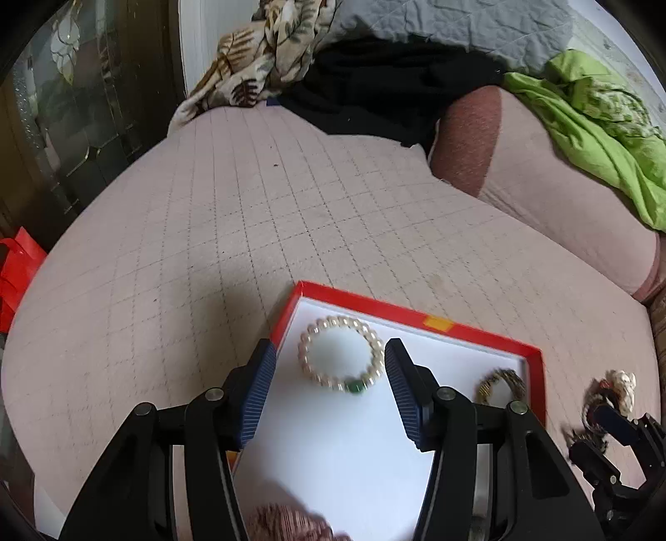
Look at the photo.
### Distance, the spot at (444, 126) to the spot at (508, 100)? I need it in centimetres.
15.6 centimetres

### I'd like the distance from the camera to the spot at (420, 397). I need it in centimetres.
7.2 centimetres

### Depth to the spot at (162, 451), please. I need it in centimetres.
5.2 centimetres

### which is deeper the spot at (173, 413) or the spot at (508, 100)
the spot at (508, 100)

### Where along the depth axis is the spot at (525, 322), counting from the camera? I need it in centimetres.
24.1 centimetres

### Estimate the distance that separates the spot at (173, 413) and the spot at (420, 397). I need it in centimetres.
8.3 centimetres

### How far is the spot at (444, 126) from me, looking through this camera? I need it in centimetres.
37.9 centimetres

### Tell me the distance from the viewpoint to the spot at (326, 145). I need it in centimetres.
37.5 centimetres

